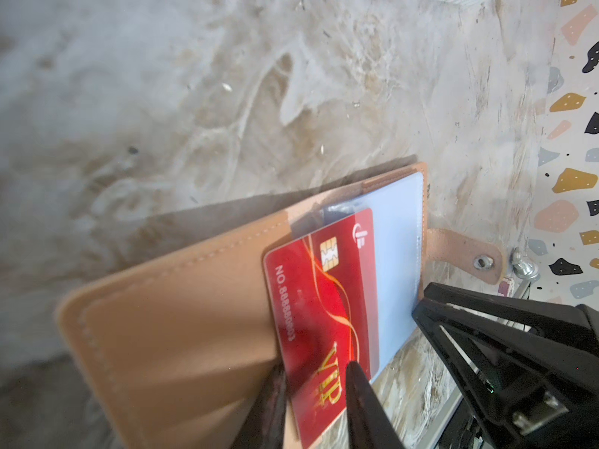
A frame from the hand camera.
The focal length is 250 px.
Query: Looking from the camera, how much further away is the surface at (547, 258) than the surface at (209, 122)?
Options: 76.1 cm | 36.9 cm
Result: 36.9 cm
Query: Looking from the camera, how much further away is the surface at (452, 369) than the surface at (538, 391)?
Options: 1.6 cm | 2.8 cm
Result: 2.8 cm
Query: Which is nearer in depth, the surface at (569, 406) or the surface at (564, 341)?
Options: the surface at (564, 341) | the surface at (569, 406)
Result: the surface at (569, 406)
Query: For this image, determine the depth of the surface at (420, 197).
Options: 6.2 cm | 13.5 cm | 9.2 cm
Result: 13.5 cm
